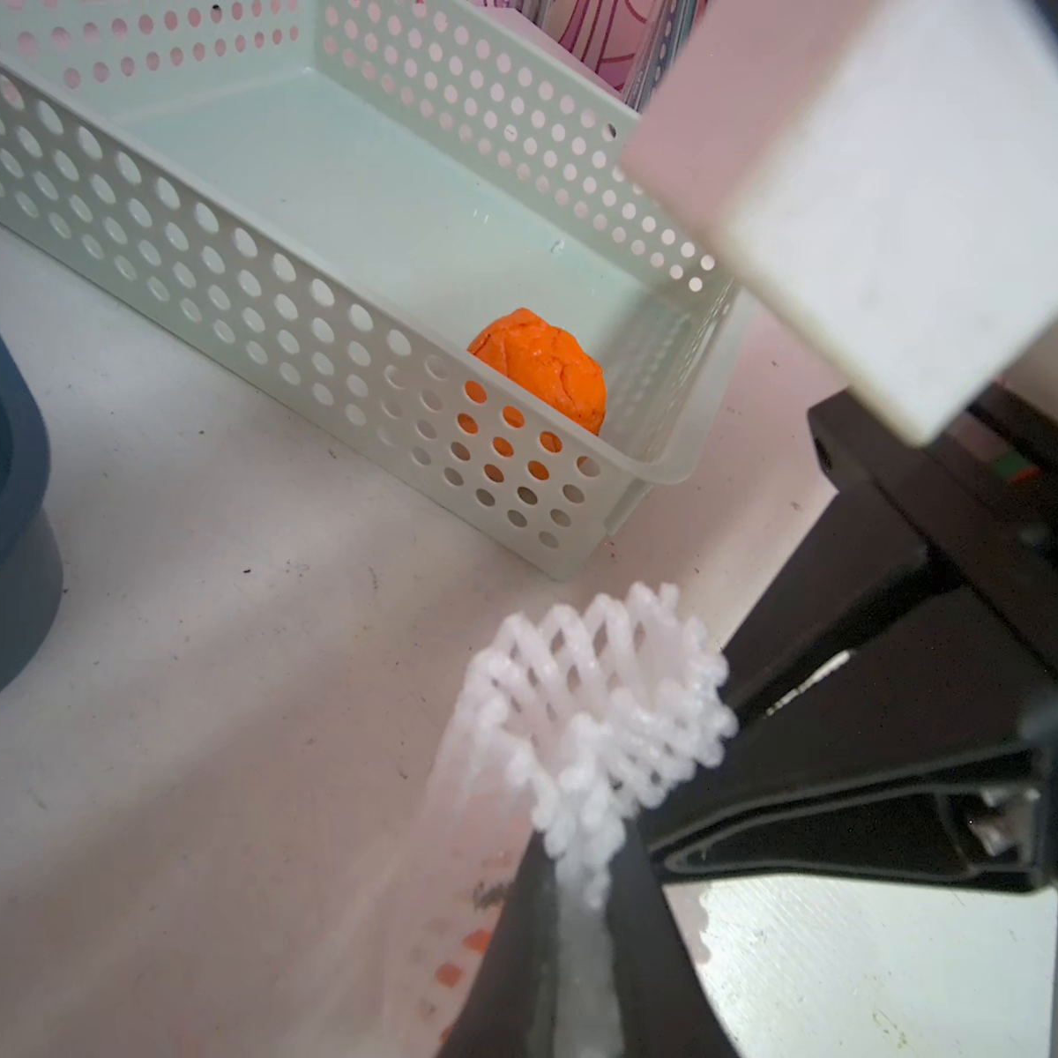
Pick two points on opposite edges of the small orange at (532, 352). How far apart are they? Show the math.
Actual size ≈ 5.4 cm
Opposite edges: (490, 324), (606, 400)
Size in pixels = √((606 − 490)² + (400 − 324)²) = 139 px
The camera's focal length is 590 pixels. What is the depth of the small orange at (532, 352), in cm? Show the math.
Depth = focal length × actual size / size in pixels = 590 × 5.4 / 139 = 22.9 cm
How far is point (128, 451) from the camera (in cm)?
21.2
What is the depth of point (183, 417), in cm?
22.7
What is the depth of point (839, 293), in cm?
4.2
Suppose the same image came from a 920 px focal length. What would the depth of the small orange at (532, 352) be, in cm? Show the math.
Depth = focal length × actual size / size in pixels = 920 × 5.4 / 139 = 35.7 cm
